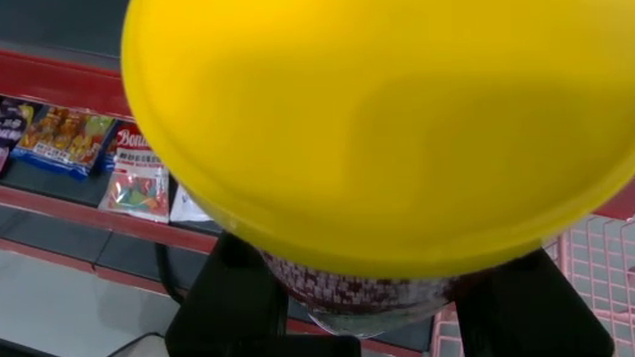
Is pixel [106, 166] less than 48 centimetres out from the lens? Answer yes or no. No.
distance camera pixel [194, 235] ~68.7 centimetres.
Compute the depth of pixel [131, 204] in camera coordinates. ~69.8 centimetres.
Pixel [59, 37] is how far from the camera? ~30.9 centimetres.
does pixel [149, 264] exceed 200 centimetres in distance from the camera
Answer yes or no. No.
